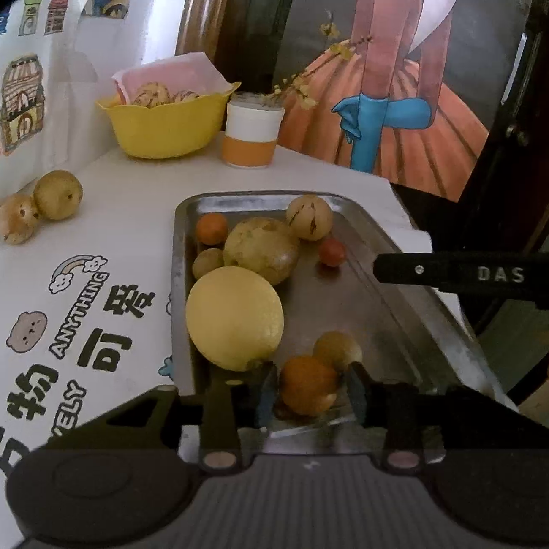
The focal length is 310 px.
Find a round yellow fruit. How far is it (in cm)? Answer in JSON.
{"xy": [232, 311], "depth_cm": 15.7}
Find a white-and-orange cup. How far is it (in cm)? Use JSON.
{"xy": [251, 130], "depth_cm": 38.2}
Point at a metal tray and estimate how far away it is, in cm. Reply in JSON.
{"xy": [411, 340], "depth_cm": 22.7}
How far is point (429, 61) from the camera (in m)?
0.58
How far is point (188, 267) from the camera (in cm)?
22.6
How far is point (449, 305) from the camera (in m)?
0.28
